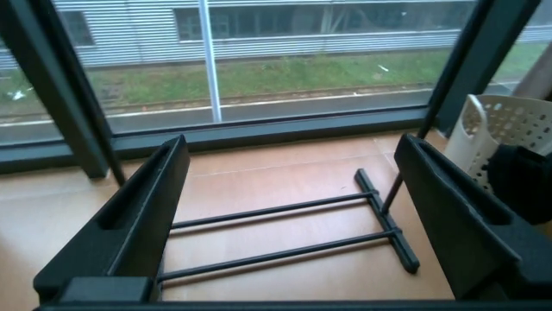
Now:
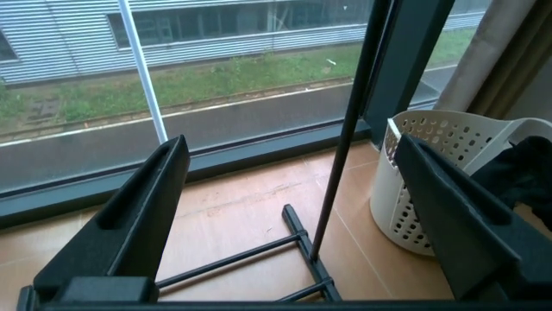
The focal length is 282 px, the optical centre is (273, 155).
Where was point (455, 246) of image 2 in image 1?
on the gripper
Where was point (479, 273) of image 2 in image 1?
on the gripper
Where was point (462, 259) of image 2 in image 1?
on the gripper
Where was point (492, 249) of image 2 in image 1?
on the gripper
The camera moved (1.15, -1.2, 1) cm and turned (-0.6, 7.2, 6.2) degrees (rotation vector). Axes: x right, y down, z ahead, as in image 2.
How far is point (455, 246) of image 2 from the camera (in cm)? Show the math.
Same point in image 1: it moves with the camera, so can't triangulate
Depth: about 11.9 cm
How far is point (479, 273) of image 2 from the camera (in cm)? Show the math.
Same point in image 1: it moves with the camera, so can't triangulate
Depth: about 10.6 cm
